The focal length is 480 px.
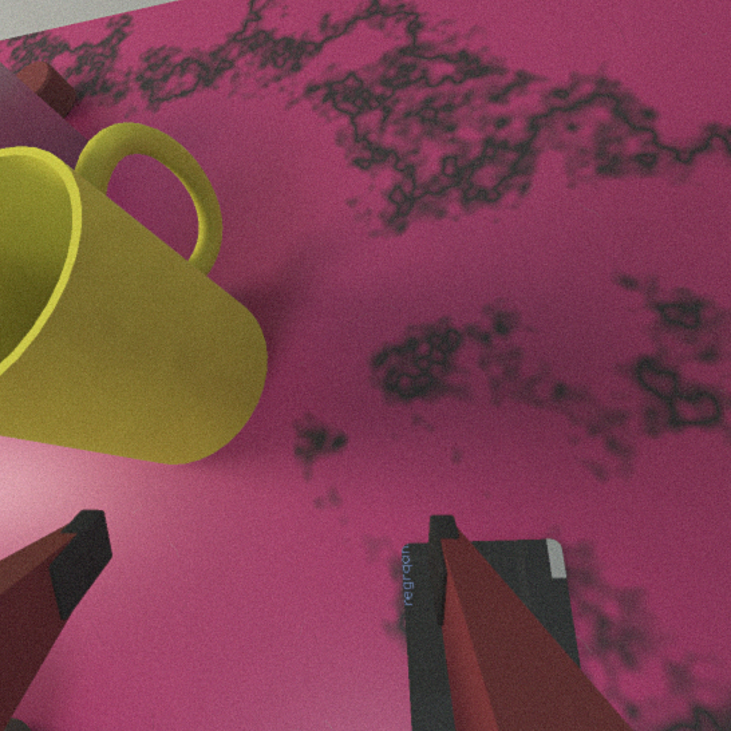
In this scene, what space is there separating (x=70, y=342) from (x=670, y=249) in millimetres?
200

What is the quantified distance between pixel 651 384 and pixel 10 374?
0.630ft

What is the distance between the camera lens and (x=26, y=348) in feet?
0.378

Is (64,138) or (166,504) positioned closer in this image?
(166,504)

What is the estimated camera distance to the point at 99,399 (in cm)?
14.1

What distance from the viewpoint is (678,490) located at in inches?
6.07

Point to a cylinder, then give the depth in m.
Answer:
(48,86), 0.301 m

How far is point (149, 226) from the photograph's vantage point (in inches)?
10.31

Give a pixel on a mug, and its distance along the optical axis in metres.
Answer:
(111,311), 0.132 metres

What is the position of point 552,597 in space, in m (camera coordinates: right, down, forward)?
(0.060, 0.075, 0.155)

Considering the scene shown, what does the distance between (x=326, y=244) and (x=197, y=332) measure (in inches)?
3.29

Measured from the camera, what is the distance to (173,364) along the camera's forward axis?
0.157 m

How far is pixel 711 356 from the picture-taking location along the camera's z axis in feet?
0.535

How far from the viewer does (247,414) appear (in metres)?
0.205

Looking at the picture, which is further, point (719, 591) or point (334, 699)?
point (334, 699)

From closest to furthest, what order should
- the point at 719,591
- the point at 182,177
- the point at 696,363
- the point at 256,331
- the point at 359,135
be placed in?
1. the point at 719,591
2. the point at 696,363
3. the point at 182,177
4. the point at 256,331
5. the point at 359,135

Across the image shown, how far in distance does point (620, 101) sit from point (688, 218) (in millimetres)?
63

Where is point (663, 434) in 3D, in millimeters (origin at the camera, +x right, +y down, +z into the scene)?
(99, 23, 160)

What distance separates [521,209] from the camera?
20.0 cm
